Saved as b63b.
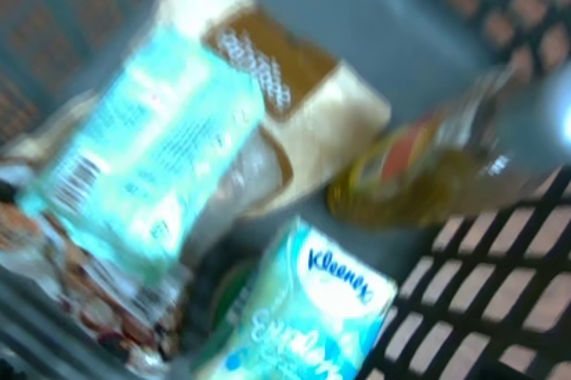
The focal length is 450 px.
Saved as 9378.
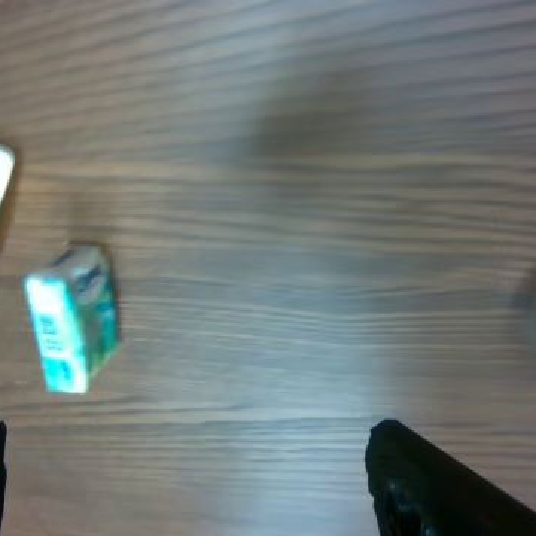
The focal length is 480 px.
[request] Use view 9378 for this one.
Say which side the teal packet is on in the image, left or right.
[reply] Left.
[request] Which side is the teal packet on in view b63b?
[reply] Left.
